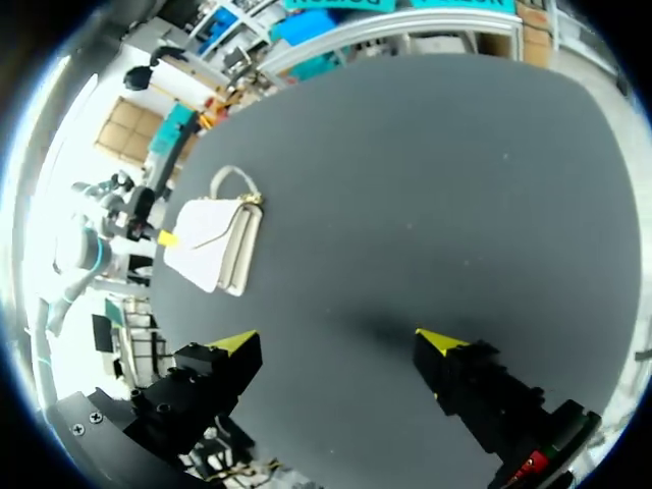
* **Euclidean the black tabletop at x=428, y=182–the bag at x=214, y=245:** 11.0 inches
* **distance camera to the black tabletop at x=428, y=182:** 7.8 inches
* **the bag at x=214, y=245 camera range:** 10.5 inches
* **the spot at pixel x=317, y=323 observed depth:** 8.9 inches
